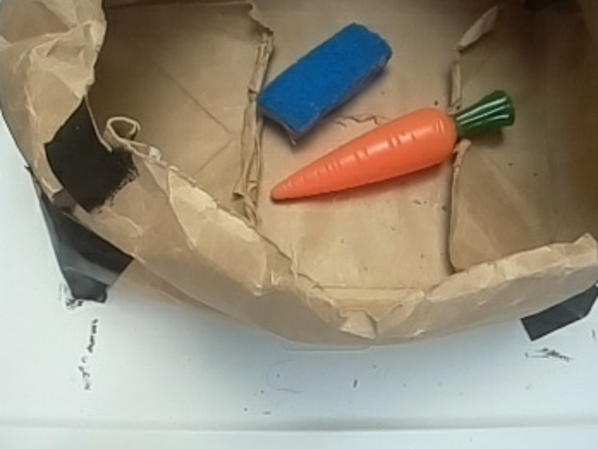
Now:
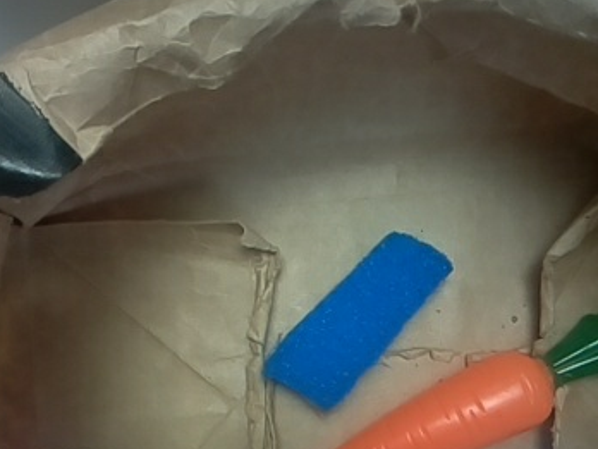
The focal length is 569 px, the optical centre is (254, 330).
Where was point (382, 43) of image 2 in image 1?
out of view
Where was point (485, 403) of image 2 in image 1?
[408, 134]
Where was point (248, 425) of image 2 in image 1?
[242, 149]
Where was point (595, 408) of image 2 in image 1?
[489, 166]
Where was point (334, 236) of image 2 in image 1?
[314, 36]
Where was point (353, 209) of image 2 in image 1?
[329, 19]
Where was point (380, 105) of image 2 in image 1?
out of view
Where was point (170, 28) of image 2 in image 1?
out of view
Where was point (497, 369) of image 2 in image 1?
[417, 116]
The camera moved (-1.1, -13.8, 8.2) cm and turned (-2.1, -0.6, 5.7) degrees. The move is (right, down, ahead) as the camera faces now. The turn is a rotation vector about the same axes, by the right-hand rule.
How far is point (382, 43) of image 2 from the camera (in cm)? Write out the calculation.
In image 1: out of view, so can't triangulate
Depth by eye ≈ 17.3 cm
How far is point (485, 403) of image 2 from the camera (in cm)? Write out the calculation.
In image 1: (408, 134)
Lens distortion: small
With the camera's turn undone = (408, 134) rotated by (2.1, 0.6, -5.7) degrees = (395, 95)
Parallax in y = 95 - 403 = -308 px
Pixels from centre = 95 - 330 = -235 px
Depth = (focal length * move down - pixels from centre * move ahead) / parallax = (569 * (-13.8) - (-235) * 8.2) / (-308) = (-7852.2 - (-1927)) / (-308) = -5925.2 / (-308) = 19.2 cm
